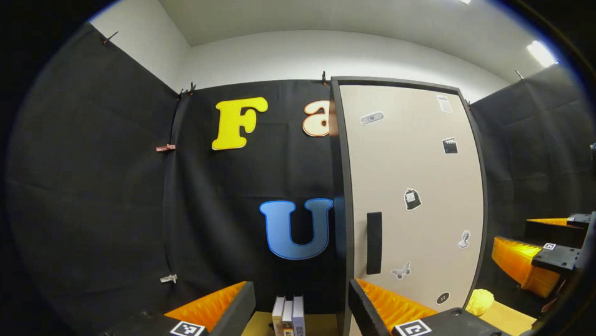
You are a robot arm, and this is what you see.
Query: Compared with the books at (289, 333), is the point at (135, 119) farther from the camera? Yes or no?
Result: Yes
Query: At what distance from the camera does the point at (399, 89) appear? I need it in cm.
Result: 43.9 centimeters
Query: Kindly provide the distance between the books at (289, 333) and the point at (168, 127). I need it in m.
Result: 1.185 meters
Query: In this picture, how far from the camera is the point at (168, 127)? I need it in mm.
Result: 911 millimeters
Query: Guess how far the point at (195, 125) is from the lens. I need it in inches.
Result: 38.0 inches
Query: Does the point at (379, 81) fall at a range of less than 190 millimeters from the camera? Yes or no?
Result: No
